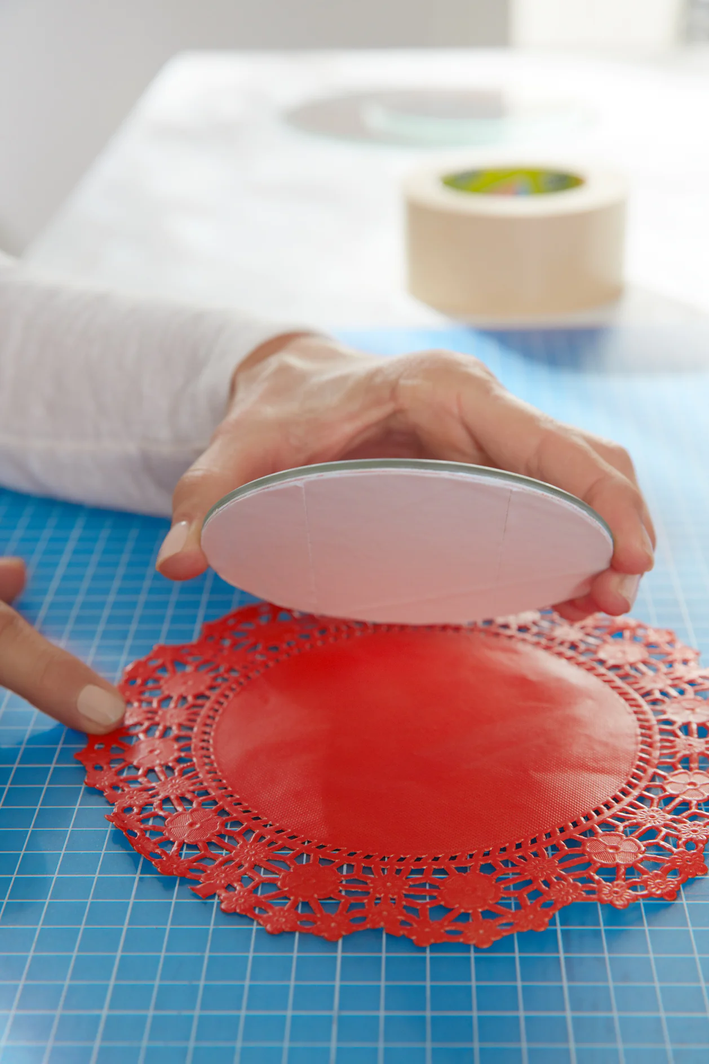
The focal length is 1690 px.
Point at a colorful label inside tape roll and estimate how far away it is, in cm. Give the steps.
Position in the image: (512, 182)
Endpoints: (443, 182), (583, 181)
Apparent size = √((583 - 443)² + (182 - 181)²) = 140 px
Physical size ≈ 7.5 cm
Distance = focal length × physical size / apparent size = 1690 × 7.5 / 140 = 90.5 cm
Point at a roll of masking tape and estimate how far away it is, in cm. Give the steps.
Position in the image: (515, 238)
Endpoints: (409, 238), (624, 238)
Apparent size = 624 - 409 = 215 px
Physical size ≈ 10.8 cm
Distance = focal length × physical size / apparent size = 1690 × 10.8 / 215 = 84.9 cm
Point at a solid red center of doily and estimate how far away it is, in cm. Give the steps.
Position in the image: (424, 740)
Endpoints: (213, 747), (638, 740)
Apparent size = √((638 - 213)² + (747 - 740)²) = 425 px
Physical size ≈ 13.6 cm
Distance = focal length × physical size / apparent size = 1690 × 13.6 / 425 = 54.1 cm
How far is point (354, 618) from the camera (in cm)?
57.8
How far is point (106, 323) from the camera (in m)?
0.69
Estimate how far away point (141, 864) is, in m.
0.52
